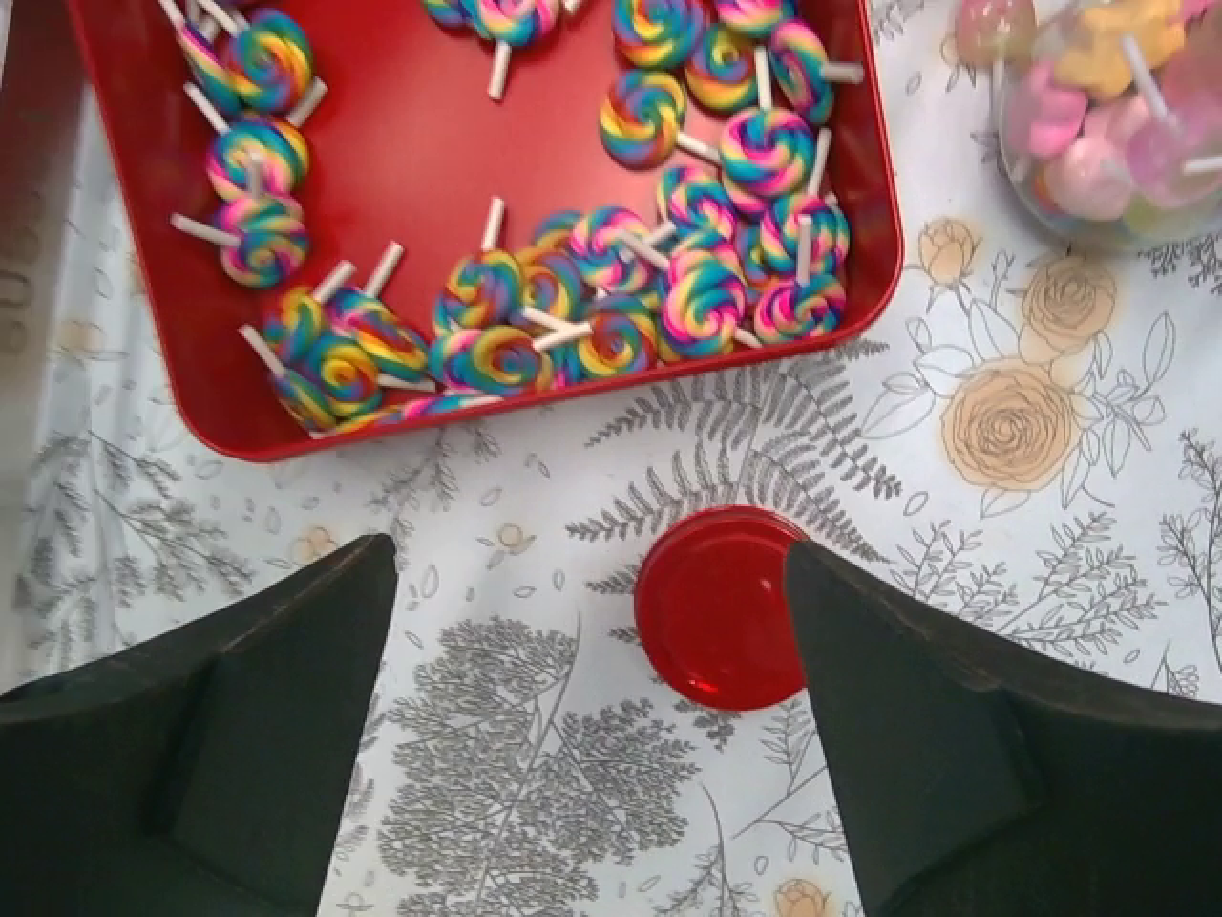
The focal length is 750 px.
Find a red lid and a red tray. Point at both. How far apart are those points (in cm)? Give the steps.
Red lid: at (715, 629), depth ≈ 23.1 cm
Red tray: at (413, 144), depth ≈ 23.0 cm
Gap across the image ≈ 17.6 cm
Depth gap = 23.1 - 23.0 = 0.1 cm
Straight-line distance = √(gap across the image² + depth gap²) = √(17.6² + 0.1²) = 17.6 cm
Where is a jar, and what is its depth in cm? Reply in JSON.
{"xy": [1110, 151], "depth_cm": 18.4}
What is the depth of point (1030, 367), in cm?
22.6
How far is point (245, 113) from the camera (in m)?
0.225
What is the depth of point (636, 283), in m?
0.216
